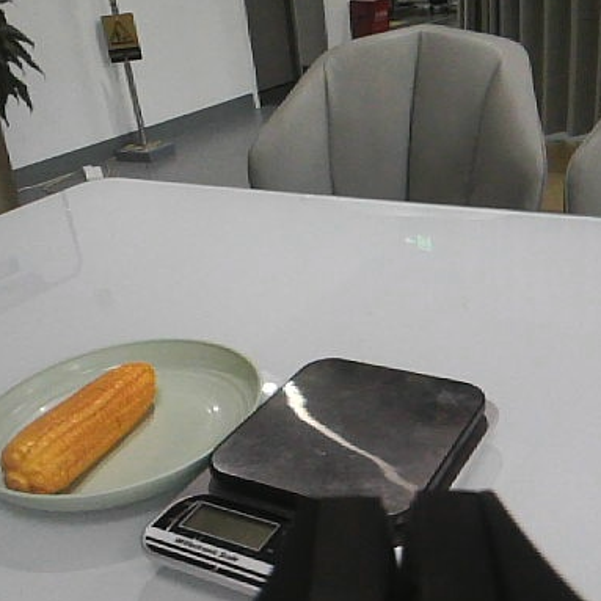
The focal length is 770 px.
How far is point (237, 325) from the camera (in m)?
0.709
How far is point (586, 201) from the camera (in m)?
1.099
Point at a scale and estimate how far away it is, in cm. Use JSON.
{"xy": [350, 429], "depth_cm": 47.7}
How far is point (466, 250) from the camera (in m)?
0.833
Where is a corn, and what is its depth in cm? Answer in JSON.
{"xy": [65, 441], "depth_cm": 48.8}
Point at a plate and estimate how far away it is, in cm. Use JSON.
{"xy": [207, 383], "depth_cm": 59.7}
